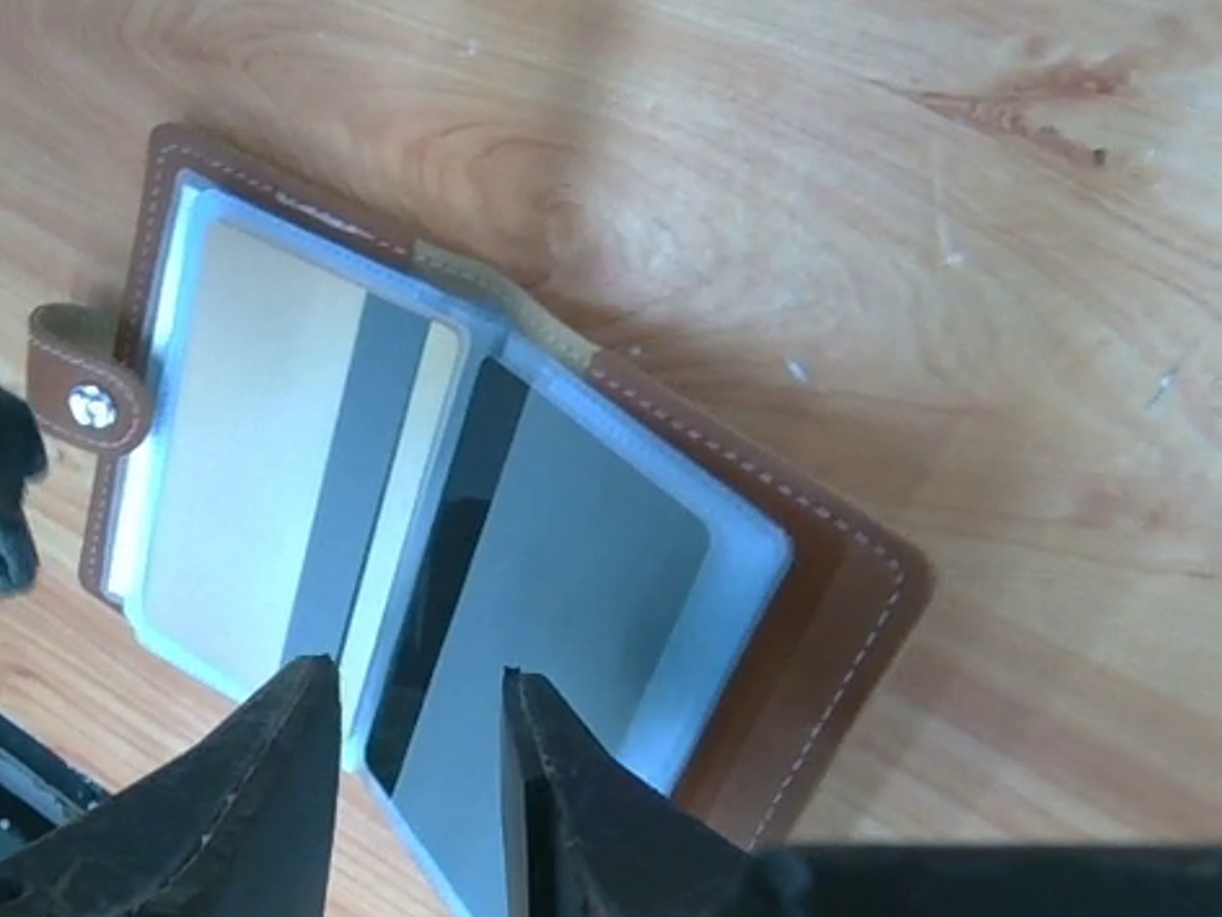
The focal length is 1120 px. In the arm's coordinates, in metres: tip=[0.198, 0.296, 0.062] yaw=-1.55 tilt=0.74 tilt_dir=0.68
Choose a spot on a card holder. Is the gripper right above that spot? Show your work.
Card holder: pixel (412, 490)
Going straight down, the gripper lands at: (519, 611)
Offset right in the picture ≈ -0.023 m
Offset up in the picture ≈ 0.014 m
Picture right, in the arm's axes = (cos(yaw), sin(yaw)) = (cos(-1.55), sin(-1.55)) = (0.021, -1.000)
Picture up, in the arm's axes = (-sin(yaw), cos(yaw)) = (1.000, 0.021)
Move = offset right × picture right + offset up × picture up = -0.023 × (0.021, -1.000) + 0.014 × (1.000, 0.021) = (0.014, 0.023) m
New position = tip + move = (0.198, 0.296) + (0.014, 0.023) = (0.212, 0.319) m
Distance to move = √(0.014² + 0.023²) = 0.027 m
Lined up (within 0.02 m)? 0.027 ≥ 0.02, so no
